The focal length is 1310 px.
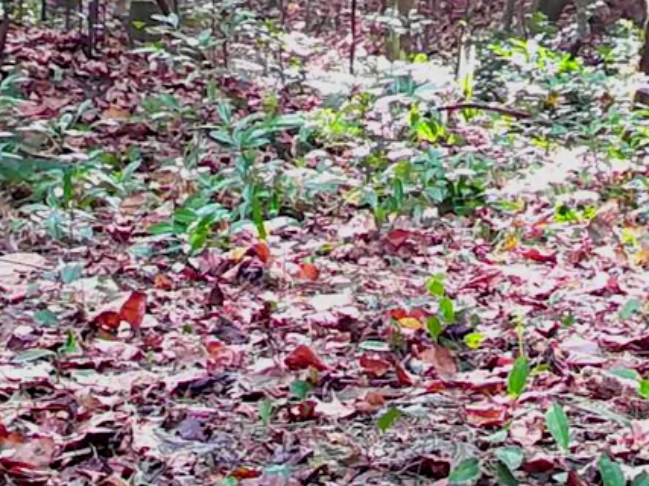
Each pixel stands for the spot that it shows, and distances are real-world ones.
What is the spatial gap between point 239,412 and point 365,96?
4.09 metres

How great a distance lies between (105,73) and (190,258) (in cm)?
430

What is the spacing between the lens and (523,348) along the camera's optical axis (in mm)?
3760

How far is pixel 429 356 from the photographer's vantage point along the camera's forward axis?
12.2 ft

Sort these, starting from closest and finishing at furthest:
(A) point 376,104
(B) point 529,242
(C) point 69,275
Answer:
(C) point 69,275 → (B) point 529,242 → (A) point 376,104

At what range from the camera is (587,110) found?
7328 millimetres

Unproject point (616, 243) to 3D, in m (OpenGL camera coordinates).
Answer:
(1.15, -0.01, -5.06)

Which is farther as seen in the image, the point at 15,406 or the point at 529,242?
the point at 529,242

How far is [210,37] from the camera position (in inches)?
352

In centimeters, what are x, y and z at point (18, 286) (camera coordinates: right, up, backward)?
(-97, -13, -444)

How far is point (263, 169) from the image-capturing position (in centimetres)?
602

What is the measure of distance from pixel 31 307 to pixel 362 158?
2340 millimetres

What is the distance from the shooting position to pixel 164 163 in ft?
22.4

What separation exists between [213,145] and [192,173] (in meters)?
0.78

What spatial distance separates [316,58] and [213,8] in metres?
0.99

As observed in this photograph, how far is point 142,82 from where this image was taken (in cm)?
872

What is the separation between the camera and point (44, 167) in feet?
20.8

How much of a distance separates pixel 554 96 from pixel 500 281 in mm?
3077

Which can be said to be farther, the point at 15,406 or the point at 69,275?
the point at 69,275

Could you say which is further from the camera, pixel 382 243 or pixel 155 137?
pixel 155 137

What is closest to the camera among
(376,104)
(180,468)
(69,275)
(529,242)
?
(180,468)

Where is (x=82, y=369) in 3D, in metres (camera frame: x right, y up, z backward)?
(-0.63, -0.33, -3.64)

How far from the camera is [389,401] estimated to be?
3378 millimetres
